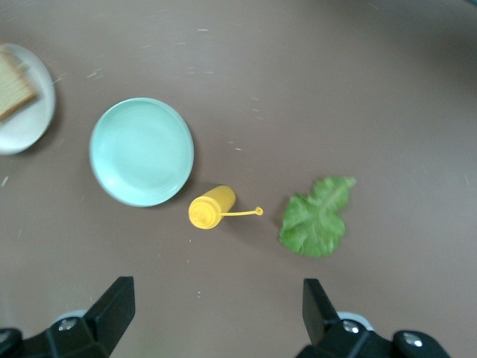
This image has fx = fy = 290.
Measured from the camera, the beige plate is 0.579 meters away.
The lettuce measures 0.096 meters across.
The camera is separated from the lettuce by 0.503 meters.
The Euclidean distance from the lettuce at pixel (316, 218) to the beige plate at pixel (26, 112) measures 0.607 meters.
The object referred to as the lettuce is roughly 0.141 meters long.
